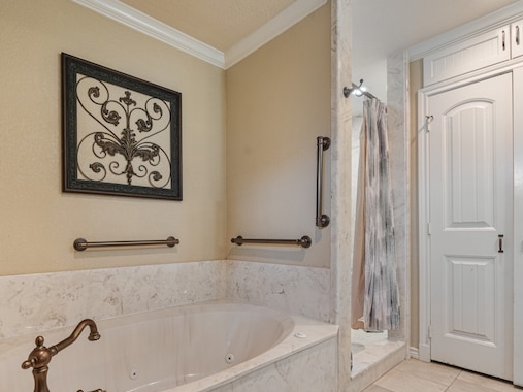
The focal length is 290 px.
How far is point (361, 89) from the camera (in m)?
1.621
